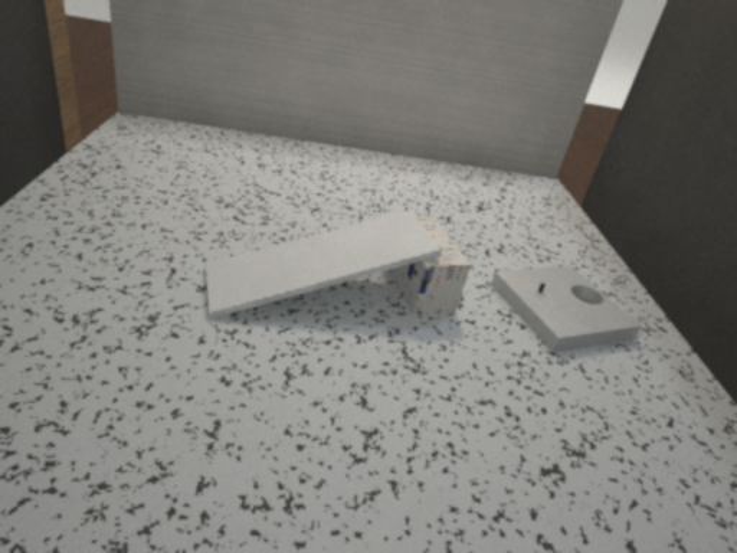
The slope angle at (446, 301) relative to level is 90 deg.
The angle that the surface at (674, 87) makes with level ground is 90 deg.
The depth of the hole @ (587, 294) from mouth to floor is 1.9 cm.
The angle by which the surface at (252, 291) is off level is 17 deg.
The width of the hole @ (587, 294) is 4.1 cm.
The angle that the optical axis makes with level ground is 33 deg.
